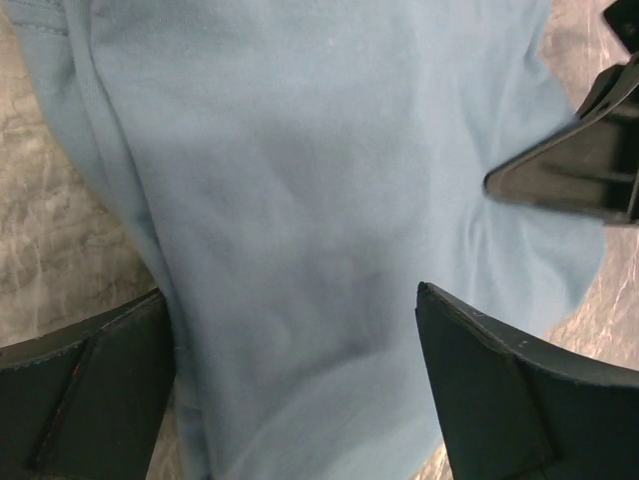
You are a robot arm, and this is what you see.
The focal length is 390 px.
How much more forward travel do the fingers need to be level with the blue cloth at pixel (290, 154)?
~6.0 cm.

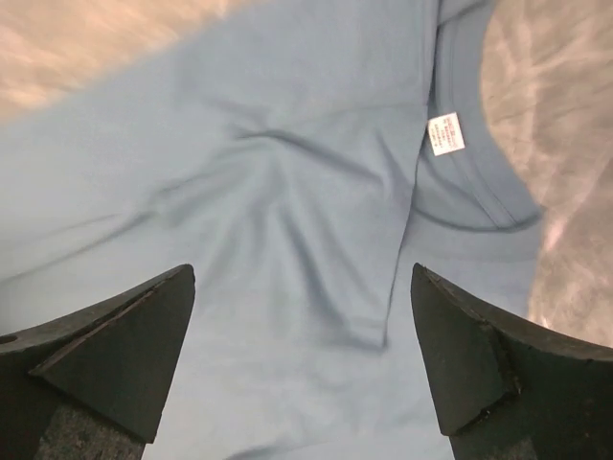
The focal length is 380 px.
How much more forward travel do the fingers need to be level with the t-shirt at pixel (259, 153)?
~15.2 cm.

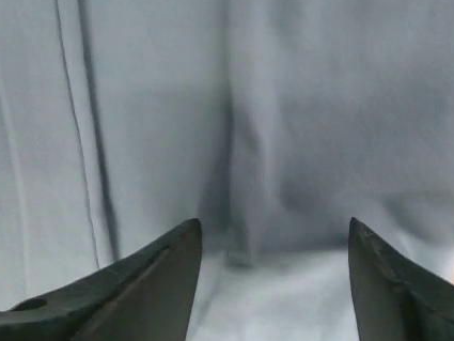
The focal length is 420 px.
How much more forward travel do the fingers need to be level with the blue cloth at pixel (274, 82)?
~2.7 cm.

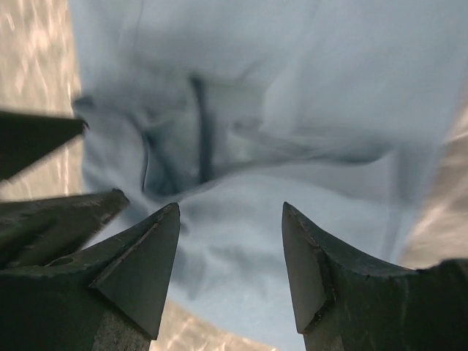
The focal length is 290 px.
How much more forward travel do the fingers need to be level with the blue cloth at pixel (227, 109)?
~7.9 cm.

